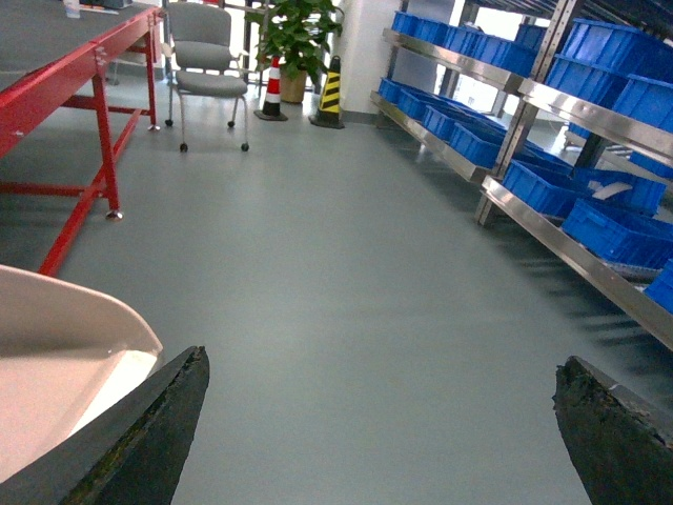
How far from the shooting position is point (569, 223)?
2.130 metres

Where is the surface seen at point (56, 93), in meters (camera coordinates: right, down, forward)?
(-0.897, -0.526, 1.296)

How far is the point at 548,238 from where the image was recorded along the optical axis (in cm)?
213.1

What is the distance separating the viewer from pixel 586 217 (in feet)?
6.727

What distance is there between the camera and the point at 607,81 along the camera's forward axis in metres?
1.888

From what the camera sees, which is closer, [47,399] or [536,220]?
[47,399]

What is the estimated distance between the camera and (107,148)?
1958 millimetres

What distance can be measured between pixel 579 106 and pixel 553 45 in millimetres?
557

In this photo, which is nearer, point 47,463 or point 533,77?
point 47,463

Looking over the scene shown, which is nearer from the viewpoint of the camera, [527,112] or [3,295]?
[3,295]

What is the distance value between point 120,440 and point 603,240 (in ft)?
7.419

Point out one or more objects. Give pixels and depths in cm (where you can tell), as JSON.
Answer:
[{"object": "potted plant", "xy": [299, 37]}, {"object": "tray", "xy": [62, 359], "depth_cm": 23.3}, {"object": "grey chair", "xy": [207, 52]}, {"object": "striped post", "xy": [330, 91]}]

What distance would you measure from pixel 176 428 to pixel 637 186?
9.793 ft

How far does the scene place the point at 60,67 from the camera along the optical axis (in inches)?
52.93

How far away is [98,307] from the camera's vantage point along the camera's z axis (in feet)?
0.788

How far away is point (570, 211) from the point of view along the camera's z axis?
7.379 ft

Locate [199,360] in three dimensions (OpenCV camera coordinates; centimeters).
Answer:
(-3.2, 2.1, 9.1)

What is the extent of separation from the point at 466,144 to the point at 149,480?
118.03 inches
